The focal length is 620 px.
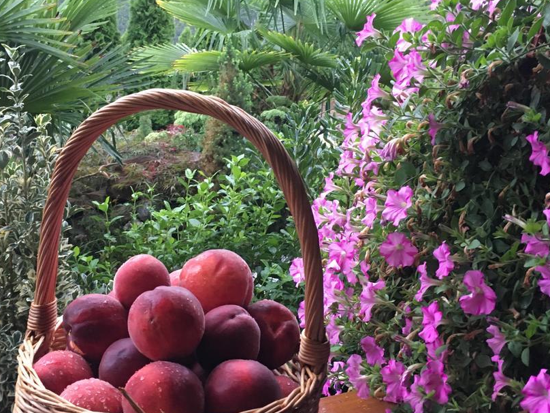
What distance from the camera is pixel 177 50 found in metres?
3.14

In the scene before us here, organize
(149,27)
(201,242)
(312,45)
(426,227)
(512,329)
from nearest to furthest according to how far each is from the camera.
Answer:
(512,329) < (426,227) < (201,242) < (312,45) < (149,27)

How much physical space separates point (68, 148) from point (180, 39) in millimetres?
3417

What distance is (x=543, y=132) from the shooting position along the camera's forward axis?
0.73 metres

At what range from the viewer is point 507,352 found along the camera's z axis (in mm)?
731

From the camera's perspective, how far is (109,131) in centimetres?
270

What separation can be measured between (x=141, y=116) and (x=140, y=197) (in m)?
1.43

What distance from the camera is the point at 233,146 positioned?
2.70m

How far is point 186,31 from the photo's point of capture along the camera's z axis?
411 cm

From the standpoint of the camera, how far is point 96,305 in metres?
0.80

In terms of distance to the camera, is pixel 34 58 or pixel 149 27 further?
pixel 149 27

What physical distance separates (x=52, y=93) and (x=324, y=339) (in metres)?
1.30

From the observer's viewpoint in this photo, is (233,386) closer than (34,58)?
Yes

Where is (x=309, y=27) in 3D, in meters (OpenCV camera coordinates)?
(0.16, -0.86, 2.97)

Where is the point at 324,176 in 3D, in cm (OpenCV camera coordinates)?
(12, -7, 148)

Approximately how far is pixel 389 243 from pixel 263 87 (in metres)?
2.21

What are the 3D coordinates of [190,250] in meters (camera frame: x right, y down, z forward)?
(-0.24, 0.12, 1.70)

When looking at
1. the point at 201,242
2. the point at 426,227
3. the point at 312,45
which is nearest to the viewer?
the point at 426,227

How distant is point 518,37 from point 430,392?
44 centimetres

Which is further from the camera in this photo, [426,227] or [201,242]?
[201,242]

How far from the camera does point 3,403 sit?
1367 mm

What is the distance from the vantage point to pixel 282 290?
5.01ft

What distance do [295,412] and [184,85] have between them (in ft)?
9.36
